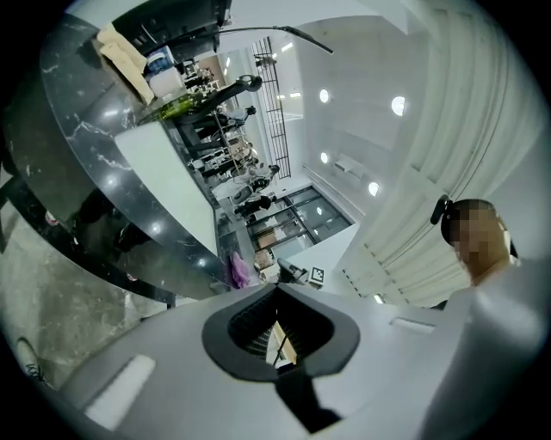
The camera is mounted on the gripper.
How far does the camera sit from the spot at <182, 177>?
A. 38 centimeters
B. 58 centimeters
A.
The cloth at <239, 270> vs the spot at <335, 191>, which is nearer the lens?
A. the spot at <335, 191>
B. the cloth at <239, 270>
B.
Guess how far the spot at <275, 111> is from the lens.
A. 463 centimeters
B. 149 centimeters
C. 85 centimeters
D. 263 centimeters
A.
Any idea how far the spot at <374, 291> is from the cloth at <239, 270>?
A. 184 centimeters
B. 1545 centimeters
C. 375 centimeters
D. 761 centimeters
C.
whats closer to the camera the spot at <152, 210> or the spot at <297, 163>
A. the spot at <297, 163>
B. the spot at <152, 210>
B.
What is the distance between the camera and the spot at <326, 161>?
A. 275 centimeters
B. 582 centimeters
C. 2600 centimeters
D. 1230 centimeters
B.
Tell me how far into the scene the spot at <374, 291> sits, measured from the camera.
A. 368 centimeters
B. 526 centimeters
C. 257 centimeters
C.
